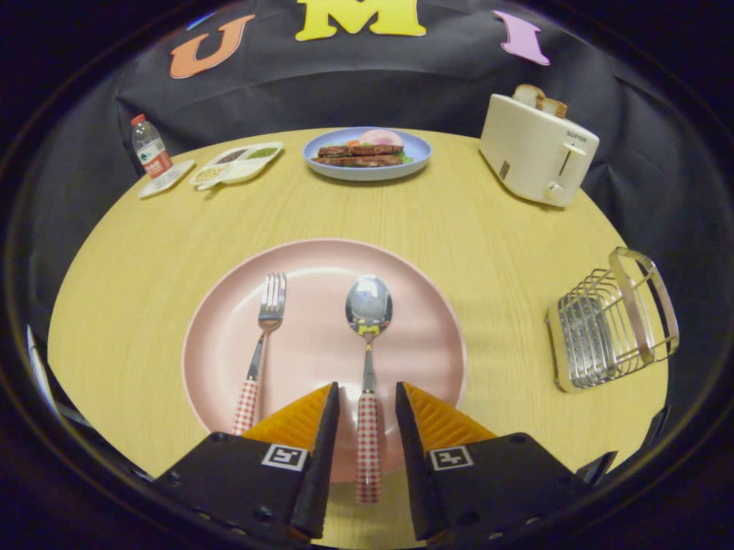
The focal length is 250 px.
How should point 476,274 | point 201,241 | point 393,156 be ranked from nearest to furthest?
point 476,274 < point 201,241 < point 393,156

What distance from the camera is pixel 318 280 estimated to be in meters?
0.207

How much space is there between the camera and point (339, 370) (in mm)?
159

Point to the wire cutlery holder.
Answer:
[608,321]

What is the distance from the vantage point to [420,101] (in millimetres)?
485

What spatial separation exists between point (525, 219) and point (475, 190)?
9.0cm

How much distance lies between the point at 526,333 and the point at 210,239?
35.6 cm

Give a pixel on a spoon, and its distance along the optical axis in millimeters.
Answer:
(368, 359), 162 millimeters

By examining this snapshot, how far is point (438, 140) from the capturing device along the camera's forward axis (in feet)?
1.491

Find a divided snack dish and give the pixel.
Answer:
(236, 162)

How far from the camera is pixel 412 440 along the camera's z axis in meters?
0.078

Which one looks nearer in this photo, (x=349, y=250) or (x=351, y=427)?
(x=351, y=427)

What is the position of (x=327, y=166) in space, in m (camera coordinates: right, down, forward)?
(-0.053, -0.165, 0.296)

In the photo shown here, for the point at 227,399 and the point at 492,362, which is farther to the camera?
the point at 492,362

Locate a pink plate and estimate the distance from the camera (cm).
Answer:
[416, 337], 17.4 cm

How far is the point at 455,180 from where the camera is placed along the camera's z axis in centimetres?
33.8

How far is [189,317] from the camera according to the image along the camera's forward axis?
18.6 cm

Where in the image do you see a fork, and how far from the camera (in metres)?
(261, 344), 0.166 metres

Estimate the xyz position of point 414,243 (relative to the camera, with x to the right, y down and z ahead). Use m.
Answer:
(0.049, -0.038, 0.249)

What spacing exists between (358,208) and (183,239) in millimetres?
236

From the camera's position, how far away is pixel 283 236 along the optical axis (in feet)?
0.830

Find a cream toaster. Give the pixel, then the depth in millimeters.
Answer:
(539, 149), 223 millimeters

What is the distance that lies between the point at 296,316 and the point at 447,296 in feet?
0.422
